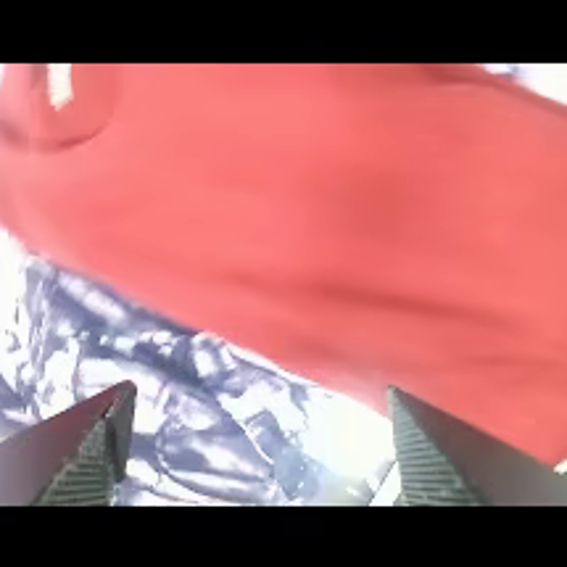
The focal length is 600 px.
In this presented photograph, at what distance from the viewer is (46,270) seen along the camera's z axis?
0.439 meters

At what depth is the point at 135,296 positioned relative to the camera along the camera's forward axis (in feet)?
1.370

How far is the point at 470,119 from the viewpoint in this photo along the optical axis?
308 millimetres

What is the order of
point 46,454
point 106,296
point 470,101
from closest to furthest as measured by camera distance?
point 46,454
point 470,101
point 106,296

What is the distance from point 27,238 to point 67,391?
0.139 metres

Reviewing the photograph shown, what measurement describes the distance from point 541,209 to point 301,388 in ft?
0.603

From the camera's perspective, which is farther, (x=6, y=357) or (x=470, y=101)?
(x=6, y=357)

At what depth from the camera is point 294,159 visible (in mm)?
343

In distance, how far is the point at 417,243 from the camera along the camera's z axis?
1.120ft

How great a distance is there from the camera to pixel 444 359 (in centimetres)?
36.4

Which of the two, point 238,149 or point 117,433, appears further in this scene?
point 238,149

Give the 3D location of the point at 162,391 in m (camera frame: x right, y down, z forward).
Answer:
(-0.093, 0.083, 0.454)

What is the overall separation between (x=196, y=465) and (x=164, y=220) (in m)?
0.208

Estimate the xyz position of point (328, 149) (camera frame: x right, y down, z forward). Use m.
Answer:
(0.024, -0.073, 0.335)

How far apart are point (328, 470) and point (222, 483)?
0.096 meters

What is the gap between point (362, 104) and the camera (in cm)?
32.1

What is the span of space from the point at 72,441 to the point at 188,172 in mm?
266

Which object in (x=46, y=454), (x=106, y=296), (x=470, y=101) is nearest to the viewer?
(x=46, y=454)

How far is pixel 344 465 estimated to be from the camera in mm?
423

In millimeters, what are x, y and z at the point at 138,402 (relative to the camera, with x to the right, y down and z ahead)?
(-114, 94, 468)

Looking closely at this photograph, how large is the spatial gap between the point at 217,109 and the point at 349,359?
0.171 m

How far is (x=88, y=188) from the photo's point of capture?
393mm

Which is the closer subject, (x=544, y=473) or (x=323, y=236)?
(x=544, y=473)
